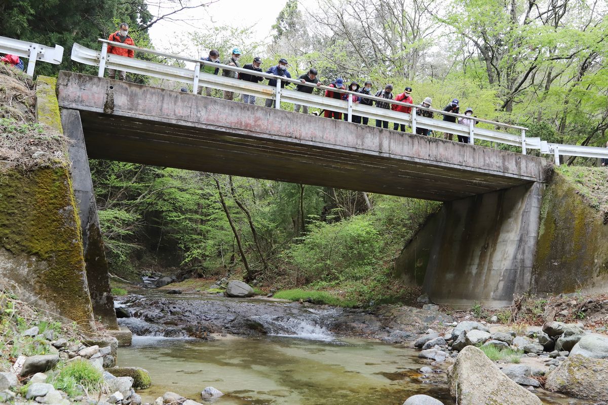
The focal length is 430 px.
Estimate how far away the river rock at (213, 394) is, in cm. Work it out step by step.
Edge pixels: (201, 398), (222, 392)
Real size ≈ 28.9 cm
Size in pixels = √((222 − 201)² + (398 − 392)²) = 22 px
Depth = focal length × real size ÷ size in pixels = 430 × 28.9 ÷ 22 = 564.9 cm
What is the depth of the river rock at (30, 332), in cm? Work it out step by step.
Edge pixels: (24, 331), (38, 331)
Real size ≈ 15.8 cm
Size in pixels = 38 − 24 = 14 px
Depth = focal length × real size ÷ size in pixels = 430 × 15.8 ÷ 14 = 485.3 cm
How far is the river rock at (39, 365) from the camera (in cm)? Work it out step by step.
Edge pixels: (21, 368), (59, 358)
Real size ≈ 36.5 cm
Size in pixels = √((59 − 21)² + (368 − 358)²) = 39 px
Depth = focal length × real size ÷ size in pixels = 430 × 36.5 ÷ 39 = 402.4 cm
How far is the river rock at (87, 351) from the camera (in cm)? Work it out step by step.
Edge pixels: (78, 355), (99, 347)
Real size ≈ 27.1 cm
Size in pixels = √((99 − 78)² + (355 − 347)²) = 22 px
Depth = focal length × real size ÷ size in pixels = 430 × 27.1 ÷ 22 = 529.7 cm
